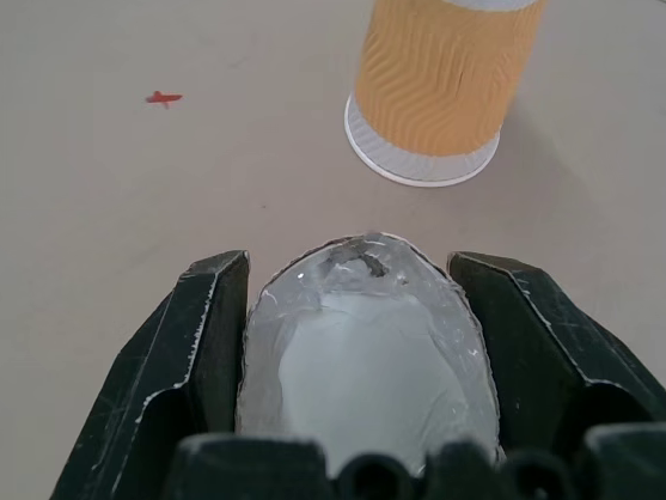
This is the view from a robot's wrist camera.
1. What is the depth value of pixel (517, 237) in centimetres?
Its depth is about 18.4 centimetres.
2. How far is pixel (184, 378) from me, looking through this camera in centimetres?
Roughly 6.0 centimetres.
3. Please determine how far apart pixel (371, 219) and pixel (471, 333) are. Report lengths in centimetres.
Looks like 10.7 centimetres.
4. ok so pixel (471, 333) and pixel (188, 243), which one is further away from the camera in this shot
Pixel (188, 243), by depth.
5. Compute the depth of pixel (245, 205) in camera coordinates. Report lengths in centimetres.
Depth: 18.7 centimetres.
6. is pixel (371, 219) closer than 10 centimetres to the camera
No.
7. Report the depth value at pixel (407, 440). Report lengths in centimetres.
7.7 centimetres.
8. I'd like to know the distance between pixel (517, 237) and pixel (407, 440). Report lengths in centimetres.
Roughly 12.7 centimetres.
